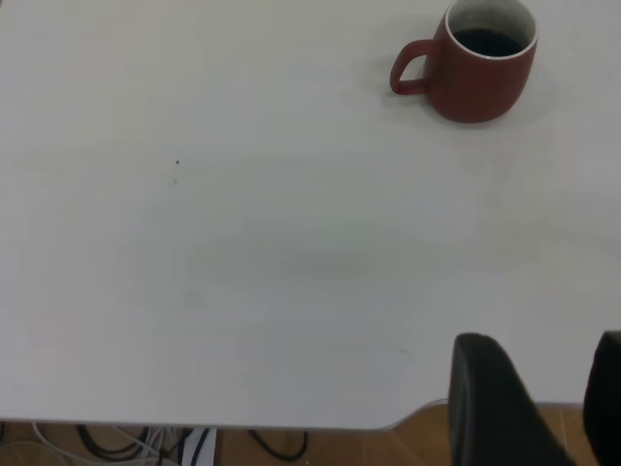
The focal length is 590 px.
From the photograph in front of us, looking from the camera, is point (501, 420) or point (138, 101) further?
point (138, 101)

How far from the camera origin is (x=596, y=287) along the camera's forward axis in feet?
1.636

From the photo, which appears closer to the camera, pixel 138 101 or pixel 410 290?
pixel 410 290

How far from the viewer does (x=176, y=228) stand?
524mm

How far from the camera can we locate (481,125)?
0.571m

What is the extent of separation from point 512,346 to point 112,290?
0.330 meters

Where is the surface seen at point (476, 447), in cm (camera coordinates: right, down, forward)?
(2.3, 3.0, 8.7)

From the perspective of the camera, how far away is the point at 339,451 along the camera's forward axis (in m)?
1.290

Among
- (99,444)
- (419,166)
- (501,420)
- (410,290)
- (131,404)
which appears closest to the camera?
(501,420)

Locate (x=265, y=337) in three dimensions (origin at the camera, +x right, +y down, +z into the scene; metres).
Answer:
(-0.042, 0.079, 0.480)

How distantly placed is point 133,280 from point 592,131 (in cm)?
44.1

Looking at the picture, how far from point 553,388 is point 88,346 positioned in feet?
1.405

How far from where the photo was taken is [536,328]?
483 millimetres

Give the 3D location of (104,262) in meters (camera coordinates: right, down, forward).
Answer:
(-0.181, 0.019, 0.509)

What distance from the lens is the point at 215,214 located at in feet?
1.739

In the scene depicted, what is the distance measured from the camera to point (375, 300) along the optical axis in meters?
0.494

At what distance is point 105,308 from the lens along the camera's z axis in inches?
19.35

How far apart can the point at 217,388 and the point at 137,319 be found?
0.089 metres

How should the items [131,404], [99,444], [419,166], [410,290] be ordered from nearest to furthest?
1. [131,404]
2. [410,290]
3. [419,166]
4. [99,444]

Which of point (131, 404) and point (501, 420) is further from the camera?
point (131, 404)

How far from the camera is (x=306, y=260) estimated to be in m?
0.510

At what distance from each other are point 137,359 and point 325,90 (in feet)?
1.014

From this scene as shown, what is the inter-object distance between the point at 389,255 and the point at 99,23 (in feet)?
1.297
